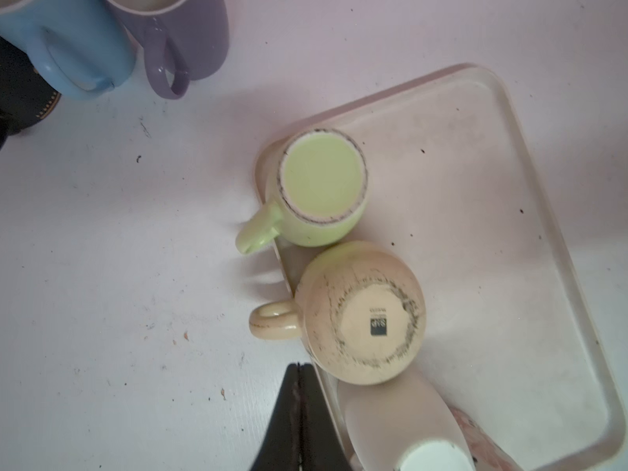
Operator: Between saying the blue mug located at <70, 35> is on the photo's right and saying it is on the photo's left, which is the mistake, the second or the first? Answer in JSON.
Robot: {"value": "the first"}
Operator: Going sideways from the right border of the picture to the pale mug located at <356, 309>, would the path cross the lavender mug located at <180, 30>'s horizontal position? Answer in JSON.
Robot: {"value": "no"}
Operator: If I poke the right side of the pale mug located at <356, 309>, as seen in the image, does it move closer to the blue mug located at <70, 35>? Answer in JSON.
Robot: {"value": "yes"}
